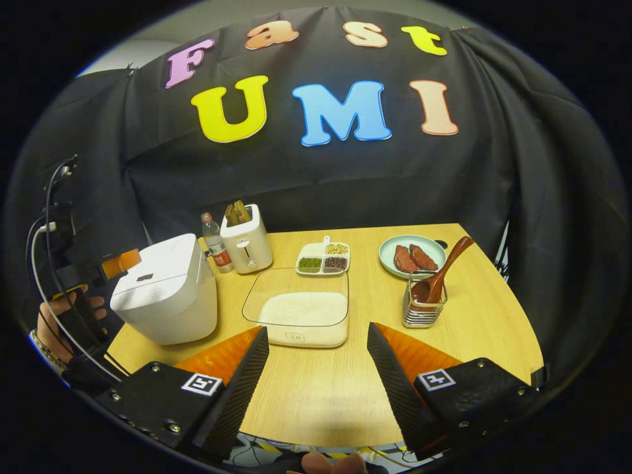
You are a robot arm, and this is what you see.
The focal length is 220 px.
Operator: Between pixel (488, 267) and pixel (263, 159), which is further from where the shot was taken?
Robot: pixel (263, 159)
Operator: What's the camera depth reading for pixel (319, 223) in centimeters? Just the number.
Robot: 92.1
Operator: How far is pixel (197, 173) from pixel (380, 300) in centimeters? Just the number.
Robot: 90.9
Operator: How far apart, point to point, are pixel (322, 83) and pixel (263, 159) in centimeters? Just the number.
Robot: 43.4
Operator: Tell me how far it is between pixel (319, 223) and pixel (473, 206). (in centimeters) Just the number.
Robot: 69.7
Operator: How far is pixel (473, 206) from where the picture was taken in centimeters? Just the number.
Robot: 71.4
